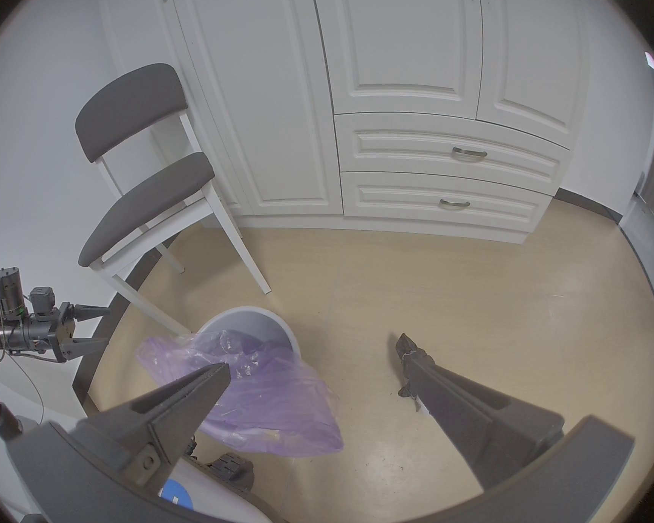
Question: Where along the depth axis is the spot at pixel (x=278, y=140), counting from the camera?
A. 317 mm B. 559 mm C. 986 mm
Answer: B. 559 mm

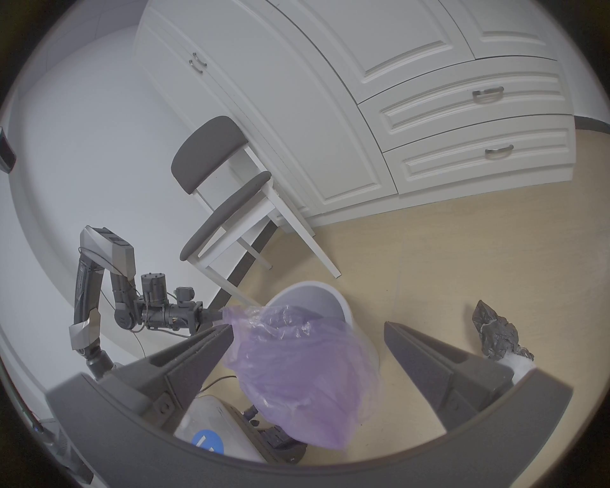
Question: Where along the depth axis is the spot at pixel (x=194, y=251), counting from the camera?
A. 613 mm B. 436 mm
Answer: B. 436 mm

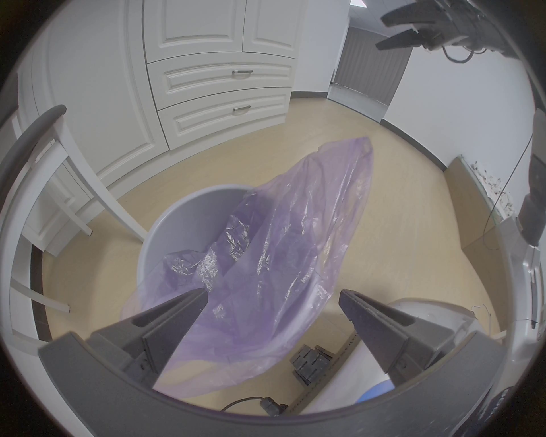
Question: Where along the depth axis is the spot at pixel (x=218, y=143), counting from the camera?
A. 330 mm B. 712 mm C. 153 mm
Answer: B. 712 mm

